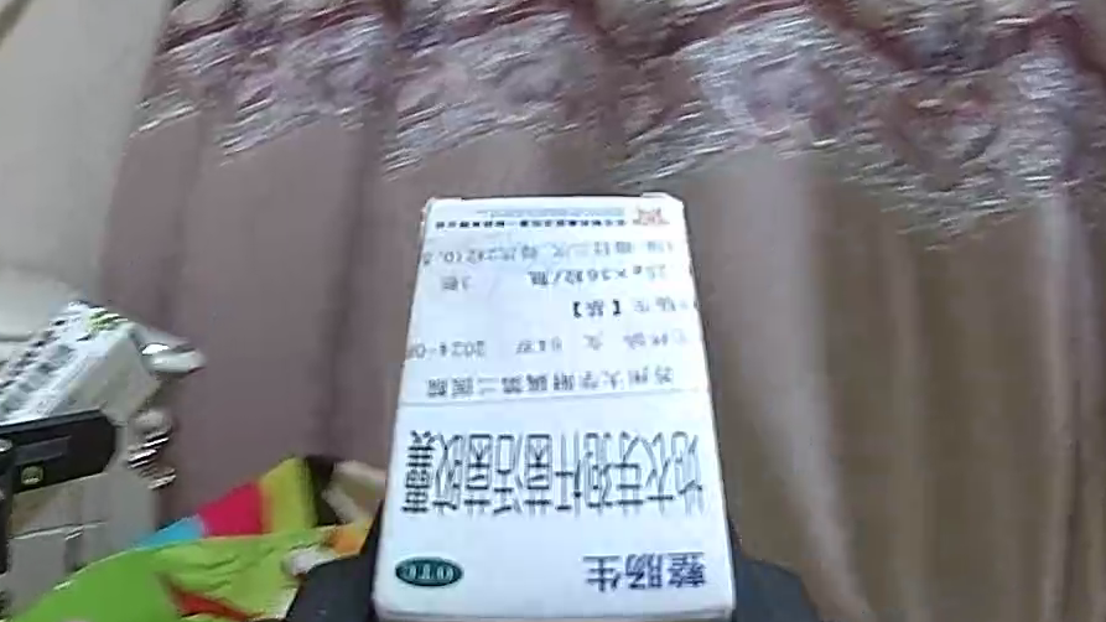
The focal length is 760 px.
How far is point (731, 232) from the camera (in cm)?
68.4
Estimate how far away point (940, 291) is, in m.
0.58
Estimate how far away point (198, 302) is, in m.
0.88
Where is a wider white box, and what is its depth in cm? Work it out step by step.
Pixel: (555, 418)
Edges: (393, 447), (715, 439)
Span in pixels = sqrt((715 - 393)^2 + (447 - 439)^2) = 322 px
Actual span: about 4.0 cm
Distance = focal length * actual span / span in pixels = 760 * 4.0 / 322 = 9.4 cm
